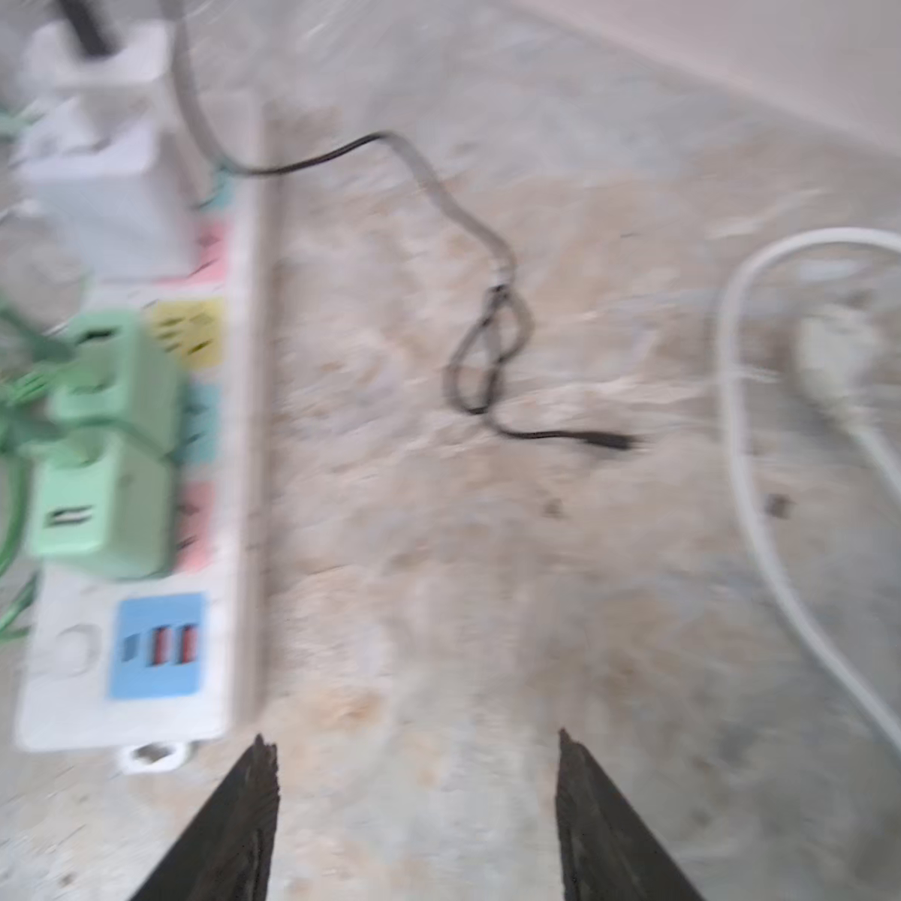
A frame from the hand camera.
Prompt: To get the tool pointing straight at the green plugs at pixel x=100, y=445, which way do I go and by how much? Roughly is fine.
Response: Needs 0.10 m left and 0.02 m up to point at the green plugs at pixel x=100, y=445.

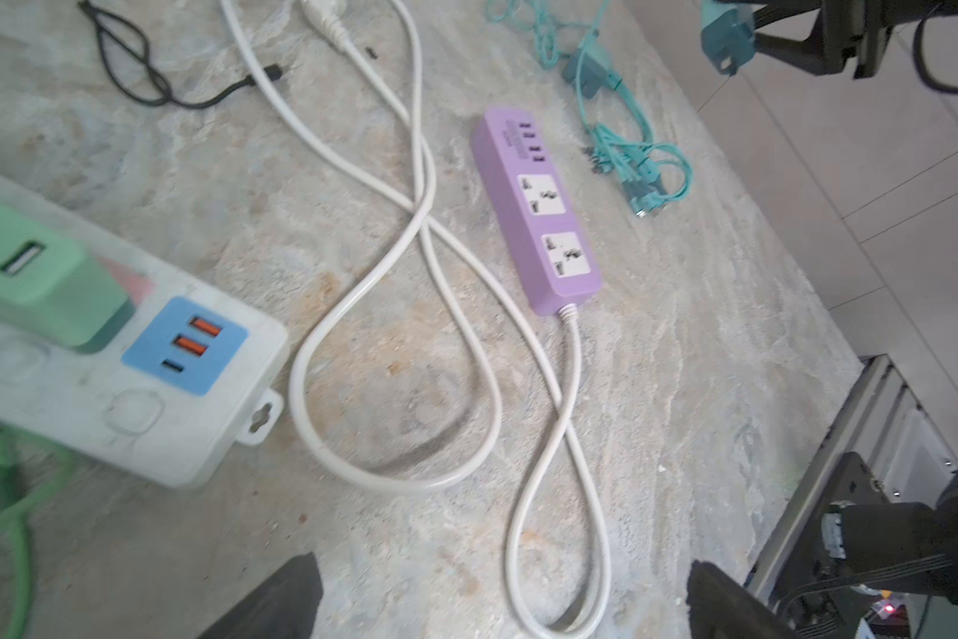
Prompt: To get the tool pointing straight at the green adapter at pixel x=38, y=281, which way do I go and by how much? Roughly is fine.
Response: Needs 0.15 m left and 0.05 m up to point at the green adapter at pixel x=38, y=281.

